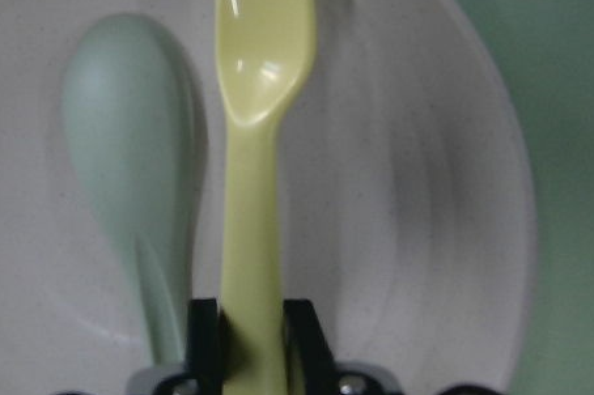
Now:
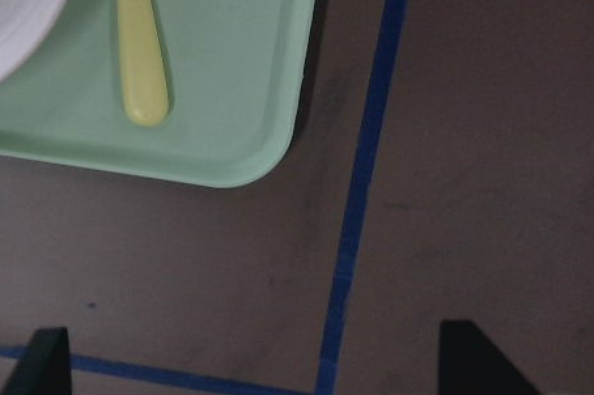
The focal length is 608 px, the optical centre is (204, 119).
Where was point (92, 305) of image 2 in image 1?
out of view
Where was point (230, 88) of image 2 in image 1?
out of view
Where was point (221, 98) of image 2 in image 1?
out of view
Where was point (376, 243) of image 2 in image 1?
out of view
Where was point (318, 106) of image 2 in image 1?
out of view
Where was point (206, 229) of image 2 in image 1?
out of view
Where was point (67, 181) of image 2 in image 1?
out of view
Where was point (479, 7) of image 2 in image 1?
out of view
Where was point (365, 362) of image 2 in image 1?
out of view
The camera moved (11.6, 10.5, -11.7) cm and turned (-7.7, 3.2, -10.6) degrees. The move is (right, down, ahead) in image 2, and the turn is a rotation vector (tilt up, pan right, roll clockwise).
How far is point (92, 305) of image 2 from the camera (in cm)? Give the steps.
Match in image 1: out of view, so can't triangulate
Estimated depth ≈ 33.3 cm
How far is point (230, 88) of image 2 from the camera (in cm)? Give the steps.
Match in image 1: out of view, so can't triangulate
Estimated depth ≈ 30.1 cm
